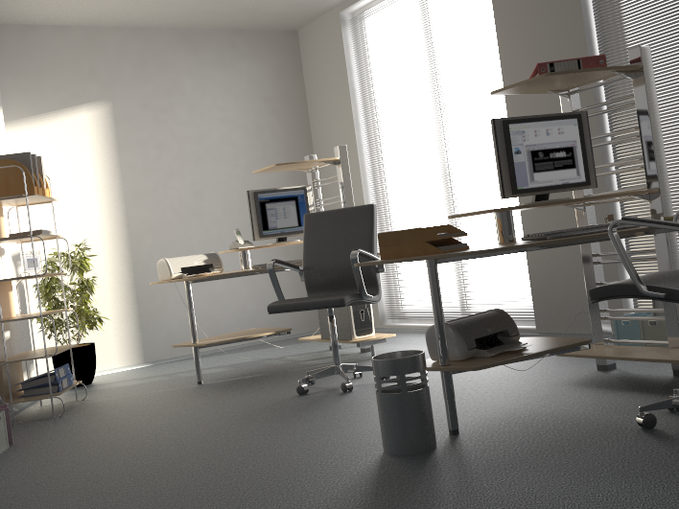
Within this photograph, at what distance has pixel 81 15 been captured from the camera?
23.0 feet

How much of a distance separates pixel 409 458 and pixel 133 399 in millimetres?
2886

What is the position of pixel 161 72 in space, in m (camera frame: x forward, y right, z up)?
(7.65, -1.61, 1.65)

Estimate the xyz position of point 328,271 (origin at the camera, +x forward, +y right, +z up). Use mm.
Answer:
(5210, -67, -105)

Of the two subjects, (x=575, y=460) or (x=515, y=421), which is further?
(x=515, y=421)

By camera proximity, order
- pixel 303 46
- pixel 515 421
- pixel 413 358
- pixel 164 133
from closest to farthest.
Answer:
pixel 413 358 < pixel 515 421 < pixel 164 133 < pixel 303 46

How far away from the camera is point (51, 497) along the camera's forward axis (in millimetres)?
3304

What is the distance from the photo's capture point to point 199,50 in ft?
25.7

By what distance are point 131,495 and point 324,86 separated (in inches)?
217

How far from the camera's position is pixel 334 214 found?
529cm

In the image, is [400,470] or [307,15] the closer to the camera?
[400,470]

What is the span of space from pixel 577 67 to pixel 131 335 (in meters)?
4.76

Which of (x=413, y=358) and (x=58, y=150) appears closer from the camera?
(x=413, y=358)

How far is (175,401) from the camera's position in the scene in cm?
526

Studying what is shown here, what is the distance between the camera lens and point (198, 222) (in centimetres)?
774

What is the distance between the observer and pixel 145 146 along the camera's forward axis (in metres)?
7.53

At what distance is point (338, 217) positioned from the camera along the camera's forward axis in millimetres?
5272

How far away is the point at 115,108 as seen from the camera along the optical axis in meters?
7.41

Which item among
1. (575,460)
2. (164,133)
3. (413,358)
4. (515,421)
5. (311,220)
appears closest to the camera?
(575,460)

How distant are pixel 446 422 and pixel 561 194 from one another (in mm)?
2469

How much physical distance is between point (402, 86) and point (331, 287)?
102 inches

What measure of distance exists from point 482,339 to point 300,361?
2825 mm

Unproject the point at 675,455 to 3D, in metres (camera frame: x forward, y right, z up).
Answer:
(2.77, 1.09, -0.65)
